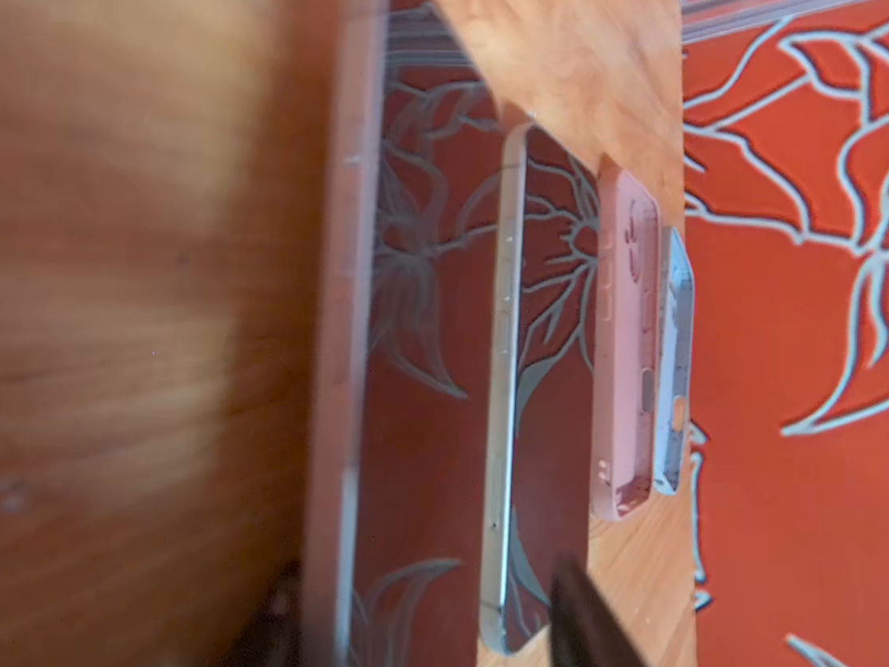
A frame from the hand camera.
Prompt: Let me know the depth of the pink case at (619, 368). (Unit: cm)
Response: 25.8 cm

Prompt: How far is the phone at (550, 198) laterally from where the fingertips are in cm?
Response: 4.4 cm right

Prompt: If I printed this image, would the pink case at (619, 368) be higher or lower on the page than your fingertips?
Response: higher

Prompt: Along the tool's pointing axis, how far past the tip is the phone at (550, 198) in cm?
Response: 10.8 cm

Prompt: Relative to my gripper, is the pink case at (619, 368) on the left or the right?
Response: right

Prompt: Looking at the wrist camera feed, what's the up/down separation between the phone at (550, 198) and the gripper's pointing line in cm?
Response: 3.0 cm up

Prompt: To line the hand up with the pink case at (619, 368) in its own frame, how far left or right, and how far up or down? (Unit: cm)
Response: 9.7 cm right and 6.3 cm down

